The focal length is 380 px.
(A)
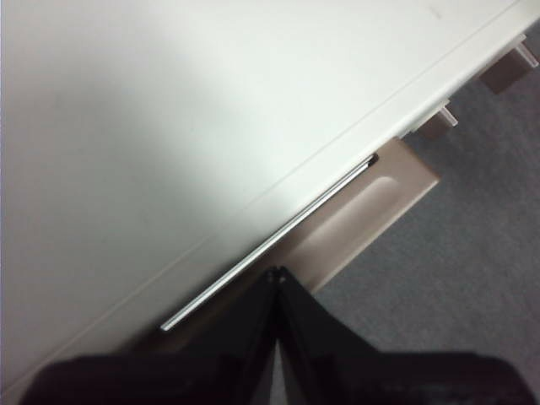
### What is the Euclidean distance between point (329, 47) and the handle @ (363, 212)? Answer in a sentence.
distance from point (329, 47) to the handle @ (363, 212) is roughly 0.069 m

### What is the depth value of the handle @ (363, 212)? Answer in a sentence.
The depth of the handle @ (363, 212) is 0.152 m.

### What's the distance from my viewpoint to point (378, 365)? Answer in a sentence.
From the viewpoint of this photo, point (378, 365) is 0.055 m away.

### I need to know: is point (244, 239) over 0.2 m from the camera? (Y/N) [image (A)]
N.

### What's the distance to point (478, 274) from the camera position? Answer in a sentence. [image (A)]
Point (478, 274) is at a depth of 0.364 m.

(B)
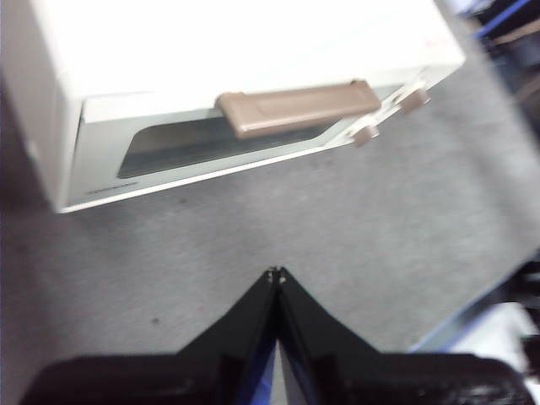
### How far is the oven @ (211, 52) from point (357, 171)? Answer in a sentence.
A straight line from the oven @ (211, 52) to point (357, 171) would be 0.367 m long.

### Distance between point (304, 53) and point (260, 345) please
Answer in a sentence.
The distance separating point (304, 53) and point (260, 345) is roughly 0.217 m.

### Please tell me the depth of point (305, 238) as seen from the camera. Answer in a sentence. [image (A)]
From where the picture was taken, point (305, 238) is about 0.146 m away.

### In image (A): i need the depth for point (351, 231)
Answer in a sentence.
Measured from the camera, point (351, 231) is 0.149 m away.

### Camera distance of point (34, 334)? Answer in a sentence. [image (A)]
The depth of point (34, 334) is 0.122 m.

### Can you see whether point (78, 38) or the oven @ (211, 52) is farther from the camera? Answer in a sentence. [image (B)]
Comparing how far point (78, 38) and the oven @ (211, 52) are from the camera, the farther is the oven @ (211, 52).

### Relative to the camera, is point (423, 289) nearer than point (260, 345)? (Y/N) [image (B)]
N.

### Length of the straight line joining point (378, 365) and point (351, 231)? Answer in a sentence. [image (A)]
distance from point (378, 365) to point (351, 231) is roughly 0.096 m

